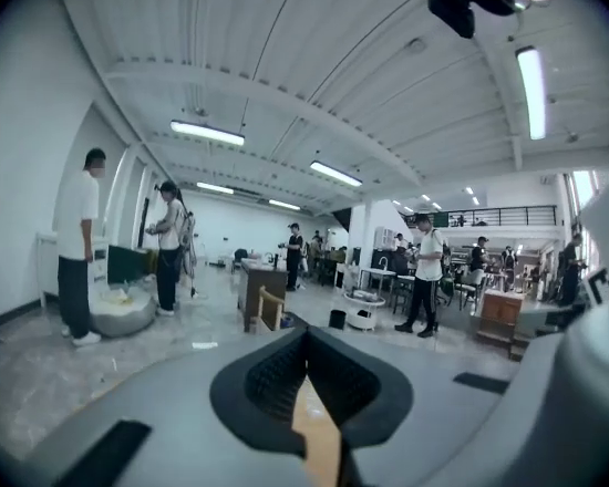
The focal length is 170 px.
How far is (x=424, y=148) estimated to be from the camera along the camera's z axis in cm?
215.9

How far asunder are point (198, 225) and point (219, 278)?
2.13 meters

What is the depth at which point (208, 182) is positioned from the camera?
445.7 centimetres

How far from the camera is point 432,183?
2820 millimetres

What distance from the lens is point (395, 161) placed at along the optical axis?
2567 millimetres

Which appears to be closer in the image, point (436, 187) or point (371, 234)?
point (436, 187)

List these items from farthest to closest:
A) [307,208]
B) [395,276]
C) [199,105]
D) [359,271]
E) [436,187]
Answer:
[307,208] → [359,271] → [395,276] → [436,187] → [199,105]

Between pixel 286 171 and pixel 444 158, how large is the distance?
3.29m

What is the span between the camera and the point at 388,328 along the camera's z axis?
7.530ft

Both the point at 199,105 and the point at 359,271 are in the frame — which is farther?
the point at 359,271

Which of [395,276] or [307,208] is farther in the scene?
[307,208]

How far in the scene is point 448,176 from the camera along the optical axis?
2496 mm

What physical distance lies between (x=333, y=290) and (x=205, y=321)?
11.874ft

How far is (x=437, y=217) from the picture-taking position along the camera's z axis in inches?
202.65

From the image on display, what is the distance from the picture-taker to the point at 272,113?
2.05 meters

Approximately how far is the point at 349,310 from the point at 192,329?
2.18 m

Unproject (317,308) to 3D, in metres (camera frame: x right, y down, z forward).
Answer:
(0.239, 1.226, 3.015)

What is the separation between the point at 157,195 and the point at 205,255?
2.38 metres

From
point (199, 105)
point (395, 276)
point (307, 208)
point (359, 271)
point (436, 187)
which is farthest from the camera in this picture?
point (307, 208)

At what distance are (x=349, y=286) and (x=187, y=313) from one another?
12.110 feet

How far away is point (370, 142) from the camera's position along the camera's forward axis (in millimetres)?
2273

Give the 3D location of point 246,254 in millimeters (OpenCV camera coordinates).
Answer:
(-1819, 329, 5049)

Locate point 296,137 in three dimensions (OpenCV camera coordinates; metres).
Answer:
(-0.145, -1.827, 2.594)
